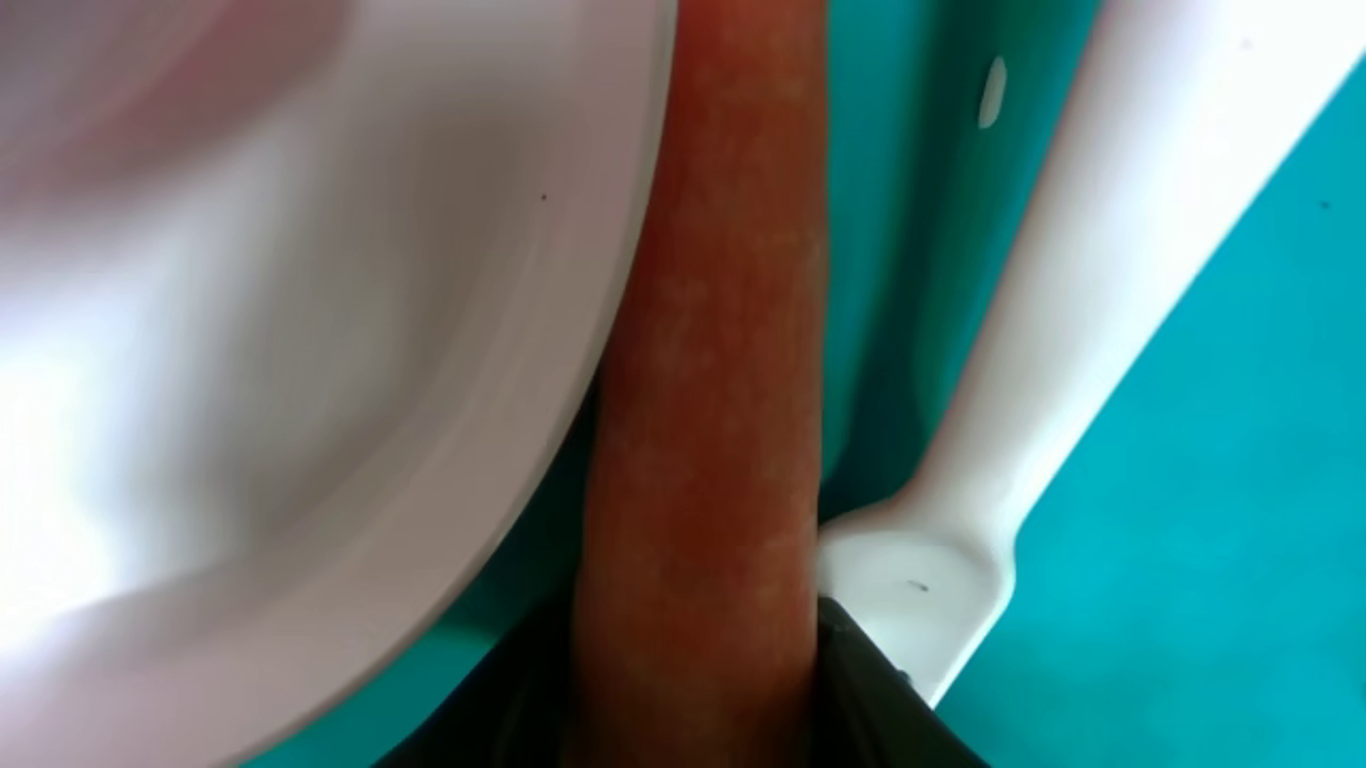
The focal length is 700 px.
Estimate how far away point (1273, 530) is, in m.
0.10
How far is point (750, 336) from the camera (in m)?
0.07
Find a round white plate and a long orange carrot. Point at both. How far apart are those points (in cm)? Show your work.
Round white plate: pixel (310, 306), depth ≈ 7.8 cm
Long orange carrot: pixel (694, 598), depth ≈ 7.0 cm
Offset across the image ≈ 5.3 cm
Depth offset = 7.8 - 7.0 = 0.8 cm
Distance = sqrt(offset across the image^2 + depth offset^2) = sqrt(5.3^2 + 0.8^2) = 5.4 cm
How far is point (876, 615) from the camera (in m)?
0.09
